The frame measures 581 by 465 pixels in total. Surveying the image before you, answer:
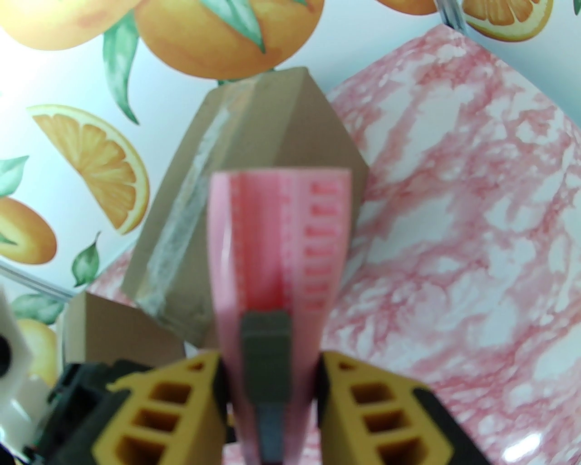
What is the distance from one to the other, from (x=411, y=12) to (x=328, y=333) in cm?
50.1

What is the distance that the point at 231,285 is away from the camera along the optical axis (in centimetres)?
7.0

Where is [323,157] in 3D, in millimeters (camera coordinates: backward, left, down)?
(-258, -45, -53)

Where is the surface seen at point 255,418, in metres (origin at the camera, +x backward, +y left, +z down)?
(-0.076, 0.005, 0.061)

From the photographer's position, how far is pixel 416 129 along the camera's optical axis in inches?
12.98

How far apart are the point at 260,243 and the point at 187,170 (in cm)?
20.8

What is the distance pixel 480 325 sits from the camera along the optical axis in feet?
0.682

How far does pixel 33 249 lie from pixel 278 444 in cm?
80.7

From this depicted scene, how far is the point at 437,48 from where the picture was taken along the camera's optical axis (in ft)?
1.162

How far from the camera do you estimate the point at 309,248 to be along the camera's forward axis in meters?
0.070

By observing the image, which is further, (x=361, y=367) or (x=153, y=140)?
(x=153, y=140)

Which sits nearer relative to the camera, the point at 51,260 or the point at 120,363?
the point at 120,363

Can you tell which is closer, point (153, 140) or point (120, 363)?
point (120, 363)

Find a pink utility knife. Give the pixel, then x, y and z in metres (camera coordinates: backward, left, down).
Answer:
[278, 235], at (-0.069, -0.001, 0.004)

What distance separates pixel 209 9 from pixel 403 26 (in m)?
0.314

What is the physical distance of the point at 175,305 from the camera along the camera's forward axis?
0.634 feet

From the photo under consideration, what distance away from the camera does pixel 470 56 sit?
12.33 inches

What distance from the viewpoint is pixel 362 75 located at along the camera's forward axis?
422mm
